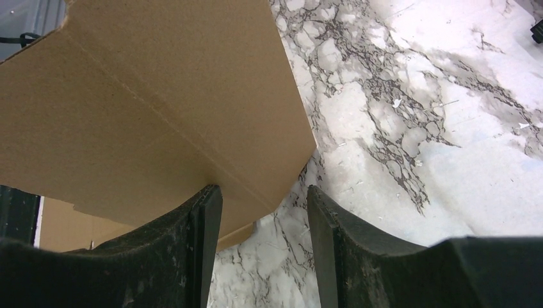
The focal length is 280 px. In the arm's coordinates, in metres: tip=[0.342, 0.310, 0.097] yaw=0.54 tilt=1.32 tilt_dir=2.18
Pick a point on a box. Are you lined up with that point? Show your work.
Box: at (152, 106)
Going straight down, the gripper lands at: (296, 221)
Error right in the picture ≈ -0.013 m
Error up in the picture ≈ 0.006 m
Picture right, in the arm's axes = (cos(yaw), sin(yaw)) = (cos(0.54), sin(0.54)) = (0.858, 0.514)
Picture up, in the arm's axes = (-sin(yaw), cos(yaw)) = (-0.514, 0.858)
Move = error right * picture right + error up * picture up = -0.013 * (0.858, 0.514) + 0.006 * (-0.514, 0.858) = (-0.014, -0.002) m
Target = tip + move = (0.342, 0.310) + (-0.014, -0.002) = (0.328, 0.308) m
Distance to move = sqrt((-0.014)^2 + (-0.002)^2) = 0.014 m
Lined up (within 0.02 m)? 0.014 < 0.02, so yes
